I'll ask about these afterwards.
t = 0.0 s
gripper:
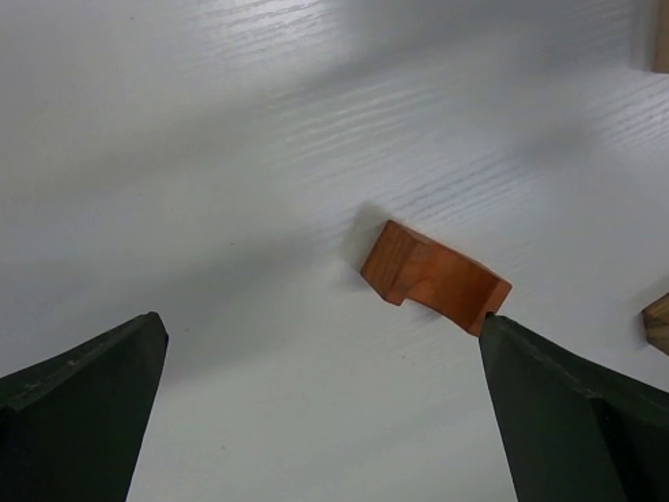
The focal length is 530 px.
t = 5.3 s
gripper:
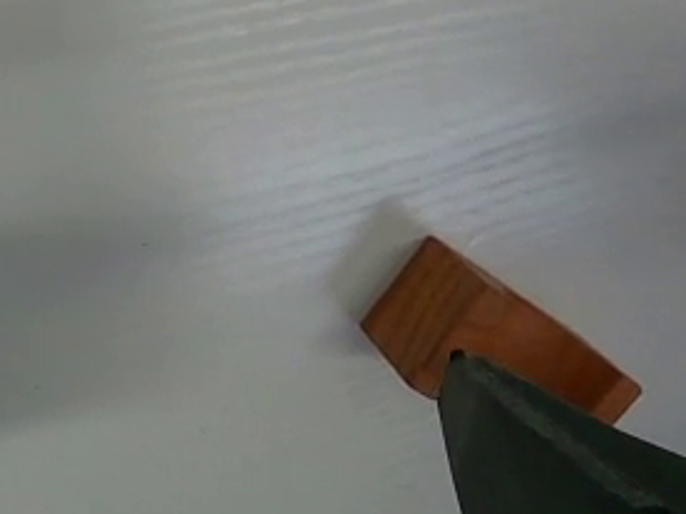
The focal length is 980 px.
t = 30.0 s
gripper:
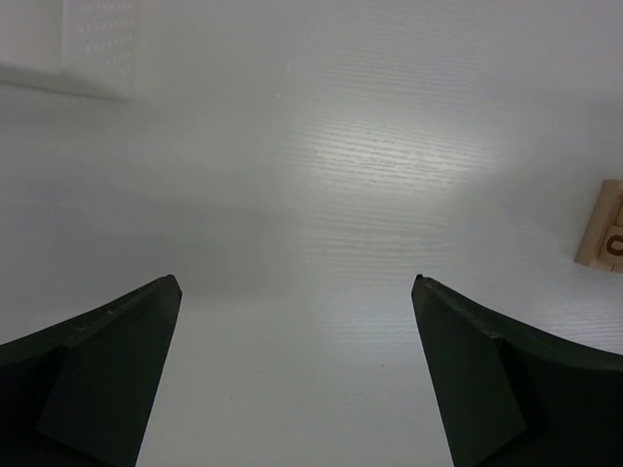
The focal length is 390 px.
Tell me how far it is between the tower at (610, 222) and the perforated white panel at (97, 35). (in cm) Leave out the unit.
38.7
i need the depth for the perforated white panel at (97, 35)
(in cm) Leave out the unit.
20.0
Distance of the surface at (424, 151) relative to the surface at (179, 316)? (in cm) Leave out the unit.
22.2
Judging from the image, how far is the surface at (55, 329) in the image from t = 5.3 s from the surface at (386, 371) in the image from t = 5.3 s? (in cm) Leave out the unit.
8.8
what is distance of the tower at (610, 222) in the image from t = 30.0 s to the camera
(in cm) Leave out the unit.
32.1
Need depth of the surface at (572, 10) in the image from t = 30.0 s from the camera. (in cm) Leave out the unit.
29.3
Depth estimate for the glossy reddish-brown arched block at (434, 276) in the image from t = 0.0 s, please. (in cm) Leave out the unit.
24.9
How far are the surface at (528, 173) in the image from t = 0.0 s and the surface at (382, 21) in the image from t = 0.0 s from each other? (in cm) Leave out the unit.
10.4
